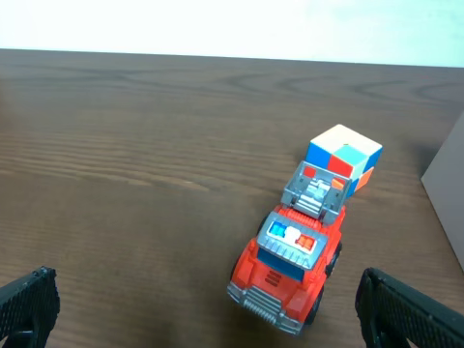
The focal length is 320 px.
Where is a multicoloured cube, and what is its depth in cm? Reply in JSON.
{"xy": [342, 151], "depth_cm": 29.4}
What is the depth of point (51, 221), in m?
0.300
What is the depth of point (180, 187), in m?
0.333
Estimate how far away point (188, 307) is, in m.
0.237
